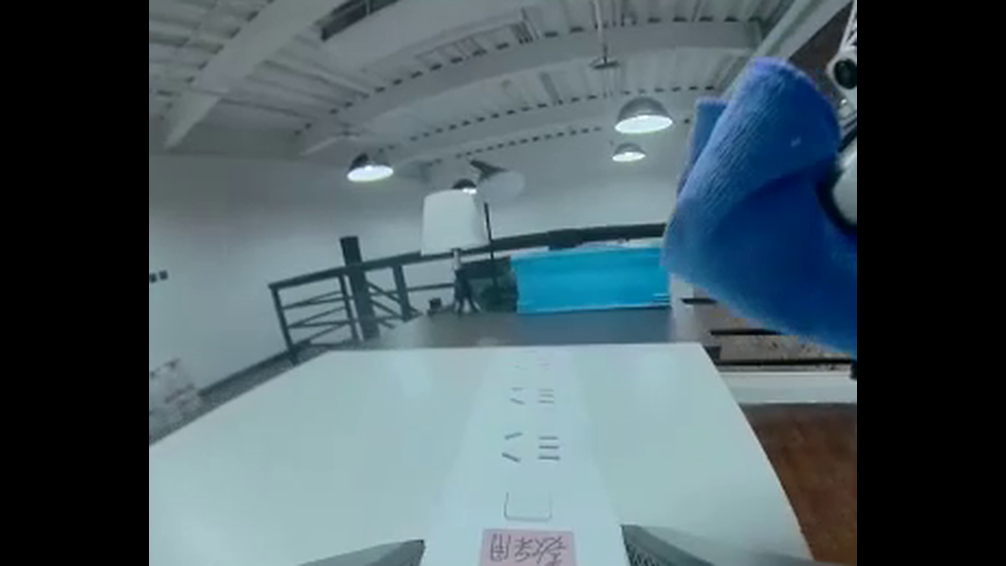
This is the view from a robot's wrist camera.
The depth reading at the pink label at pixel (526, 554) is 0.07 metres.
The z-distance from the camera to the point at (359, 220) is 5.18 metres.
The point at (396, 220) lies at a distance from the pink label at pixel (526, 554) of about 6.07 metres.
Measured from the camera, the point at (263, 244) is 3.76 metres away.
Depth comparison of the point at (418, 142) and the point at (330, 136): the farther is the point at (418, 142).
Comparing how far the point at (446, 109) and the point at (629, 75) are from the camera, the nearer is the point at (629, 75).
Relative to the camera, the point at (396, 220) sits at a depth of 5.73 metres.
